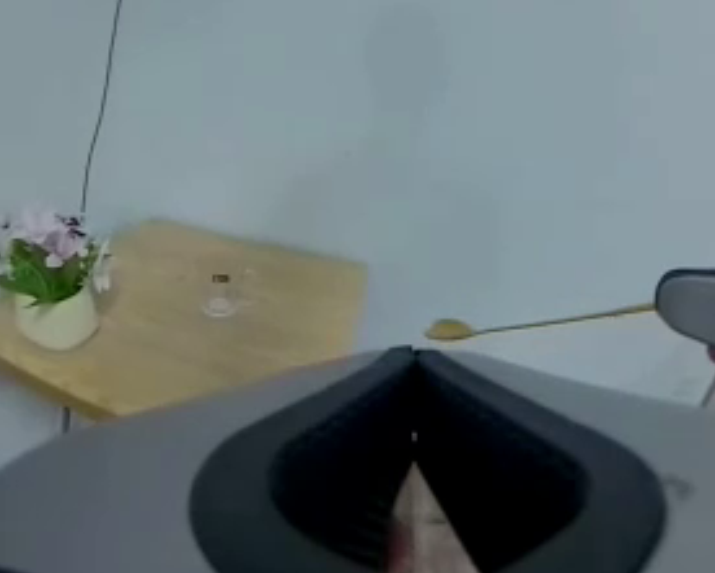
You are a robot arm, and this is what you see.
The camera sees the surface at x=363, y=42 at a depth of 785 millimeters.
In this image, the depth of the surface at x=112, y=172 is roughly 1024 millimeters.
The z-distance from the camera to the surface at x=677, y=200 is 848 millimeters.
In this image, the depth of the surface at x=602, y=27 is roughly 672 millimeters.
